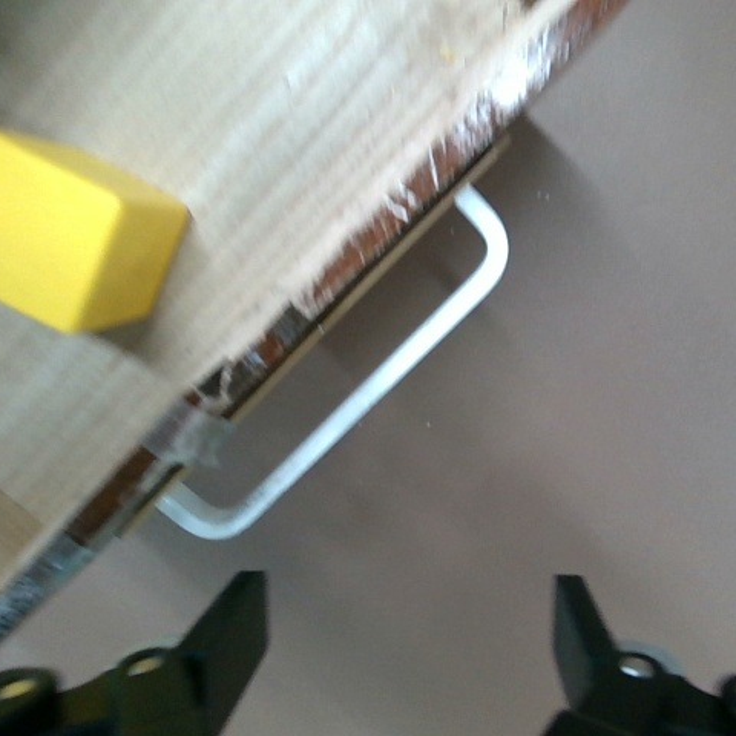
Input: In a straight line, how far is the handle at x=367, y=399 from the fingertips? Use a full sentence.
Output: The distance separating the handle at x=367, y=399 from the fingertips is 7.9 cm.
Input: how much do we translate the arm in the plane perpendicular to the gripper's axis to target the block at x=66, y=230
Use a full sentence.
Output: In the wrist camera view, aligning the jaws with the block at x=66, y=230 takes a move of 11.0 cm to the left and 10.6 cm up.
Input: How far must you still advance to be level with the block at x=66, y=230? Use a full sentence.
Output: Along the gripper's pointing direction, the block at x=66, y=230 lies ahead of the fingertips by 3.2 cm.
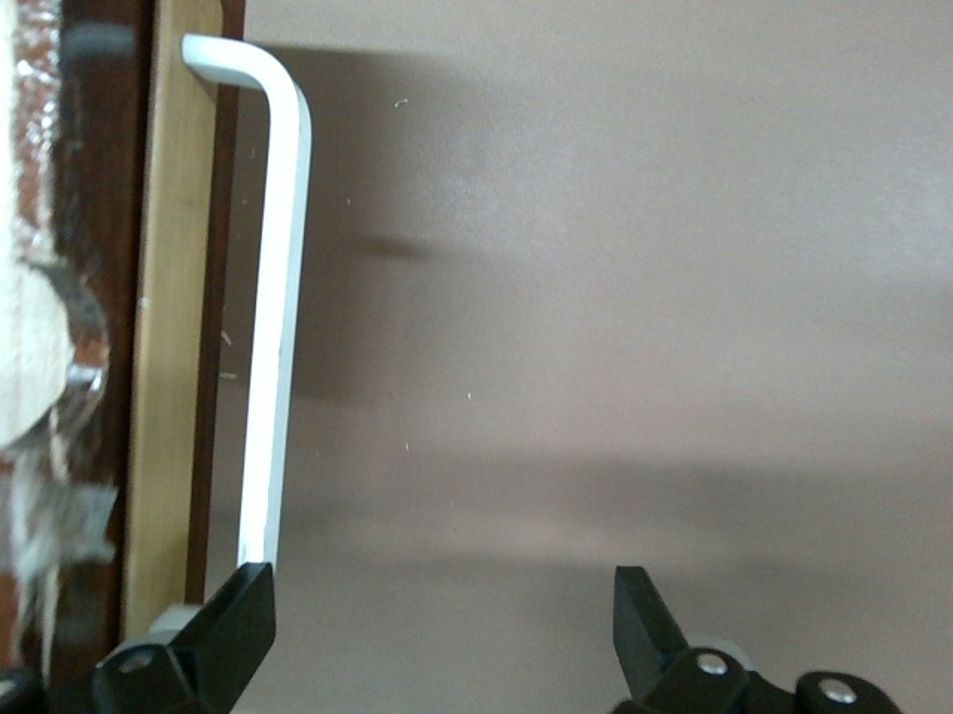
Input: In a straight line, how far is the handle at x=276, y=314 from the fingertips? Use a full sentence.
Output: The distance separating the handle at x=276, y=314 from the fingertips is 8.8 cm.
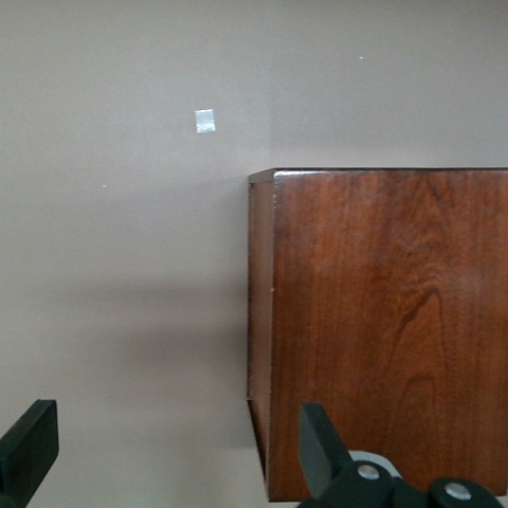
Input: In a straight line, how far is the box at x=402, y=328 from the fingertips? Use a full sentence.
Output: The distance separating the box at x=402, y=328 from the fingertips is 30.8 cm.
